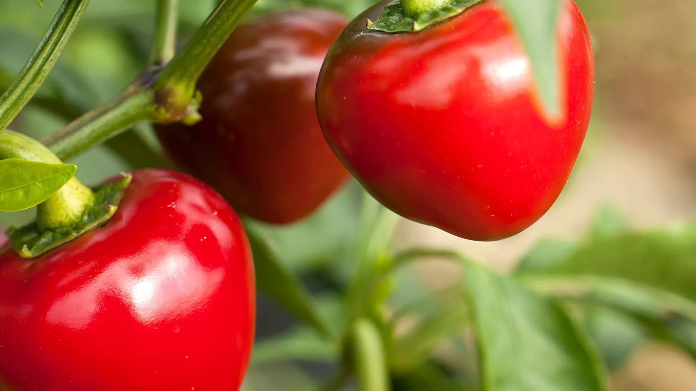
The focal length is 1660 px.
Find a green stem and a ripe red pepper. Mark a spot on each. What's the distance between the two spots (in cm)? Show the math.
Green stem: pixel (6, 104), depth ≈ 22.4 cm
Ripe red pepper: pixel (128, 317), depth ≈ 23.9 cm
Offset in the image plane ≈ 3.4 cm
Depth offset = 23.9 - 22.4 = 1.5 cm
Total distance = √(offset in the image plane² + depth offset²) = √(3.4² + 1.5²) = 3.7 cm
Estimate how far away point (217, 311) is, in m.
0.25
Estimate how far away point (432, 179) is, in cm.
23.0
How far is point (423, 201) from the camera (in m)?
0.23
